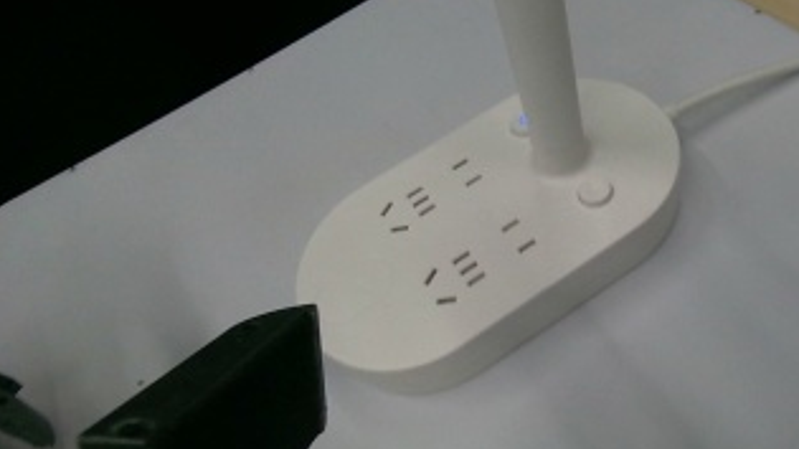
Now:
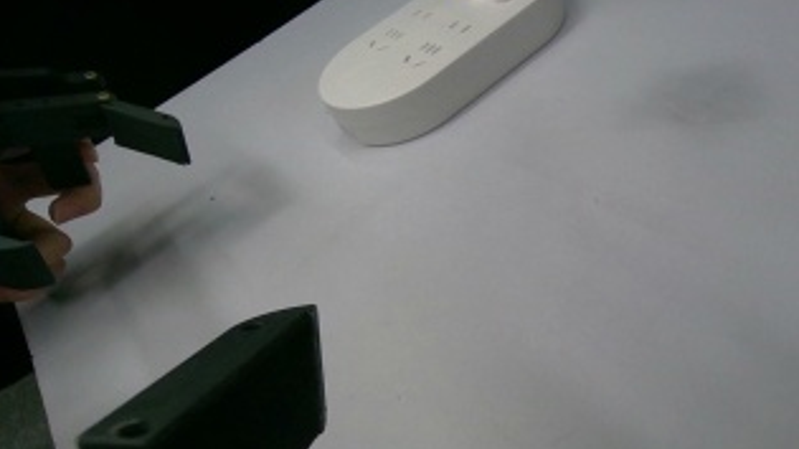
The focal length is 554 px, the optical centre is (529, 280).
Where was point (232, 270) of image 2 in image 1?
out of view
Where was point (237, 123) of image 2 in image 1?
[198, 228]
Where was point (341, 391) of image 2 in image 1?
out of view
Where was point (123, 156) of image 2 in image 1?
[48, 226]
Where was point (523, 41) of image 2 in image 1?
[610, 271]
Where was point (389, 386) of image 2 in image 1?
out of view
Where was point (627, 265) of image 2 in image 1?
out of view
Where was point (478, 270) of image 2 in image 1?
out of view
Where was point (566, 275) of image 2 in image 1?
out of view
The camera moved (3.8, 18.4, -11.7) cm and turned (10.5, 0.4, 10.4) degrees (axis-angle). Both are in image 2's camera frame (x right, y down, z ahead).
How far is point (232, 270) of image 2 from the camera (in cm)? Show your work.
Same point in image 1: out of view, so can't triangulate
Estimated depth ≈ 31.4 cm
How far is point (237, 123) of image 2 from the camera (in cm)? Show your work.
Same point in image 1: (198, 228)
Lens distortion: small
Without the rotation = (198, 228) rotated by (-10.5, -0.4, -10.4) degrees = (195, 391)
Parallax in y = 391 - 123 = 268 px
Pixels from centre = 391 - 280 = 111 px
Depth = (focal length × move down - pixels from centre × move ahead) / parallax = (554 × 18.4 - 111 × (-11.7)) / 268 = (10193.6 - (-1298.7)) / 268 = 11492.3 / 268 = 42.9 cm
